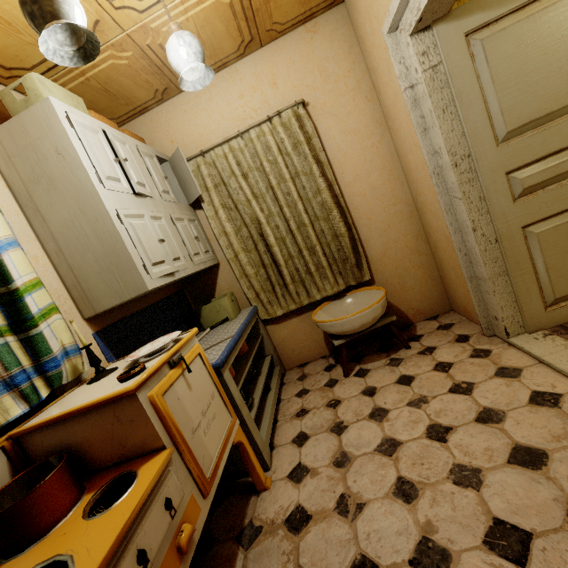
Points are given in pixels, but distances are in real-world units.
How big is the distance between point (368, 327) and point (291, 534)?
4.81 ft

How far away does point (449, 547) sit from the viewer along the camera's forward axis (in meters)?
1.08

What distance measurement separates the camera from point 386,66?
7.05 ft

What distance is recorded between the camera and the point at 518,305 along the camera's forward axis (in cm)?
196

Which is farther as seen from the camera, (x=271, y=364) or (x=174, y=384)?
(x=271, y=364)

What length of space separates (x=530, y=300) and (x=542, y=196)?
2.22ft

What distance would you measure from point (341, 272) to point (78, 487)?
92.2 inches

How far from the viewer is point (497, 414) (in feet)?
5.01

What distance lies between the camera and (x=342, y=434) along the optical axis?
1864 mm

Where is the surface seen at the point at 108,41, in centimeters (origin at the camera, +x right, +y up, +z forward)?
(-114, 157, 184)

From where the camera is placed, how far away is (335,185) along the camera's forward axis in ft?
8.57

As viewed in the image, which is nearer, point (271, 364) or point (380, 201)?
point (380, 201)

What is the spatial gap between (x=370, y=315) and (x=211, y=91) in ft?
8.09

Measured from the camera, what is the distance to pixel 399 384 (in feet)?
6.86

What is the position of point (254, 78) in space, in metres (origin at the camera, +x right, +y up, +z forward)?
(-0.27, 1.86, 2.57)

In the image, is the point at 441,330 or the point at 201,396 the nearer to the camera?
the point at 201,396

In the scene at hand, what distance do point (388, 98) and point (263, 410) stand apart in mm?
2737

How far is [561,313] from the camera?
1.93 meters

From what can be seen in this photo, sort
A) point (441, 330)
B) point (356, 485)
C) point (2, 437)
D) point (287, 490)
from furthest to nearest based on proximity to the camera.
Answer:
point (441, 330) > point (287, 490) > point (356, 485) > point (2, 437)

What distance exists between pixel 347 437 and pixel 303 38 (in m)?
3.20

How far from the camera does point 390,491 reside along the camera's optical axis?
4.52 ft

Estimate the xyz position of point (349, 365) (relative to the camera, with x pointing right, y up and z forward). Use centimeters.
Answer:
(61, -76, 265)

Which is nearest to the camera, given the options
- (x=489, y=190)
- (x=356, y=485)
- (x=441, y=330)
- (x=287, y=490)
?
(x=356, y=485)
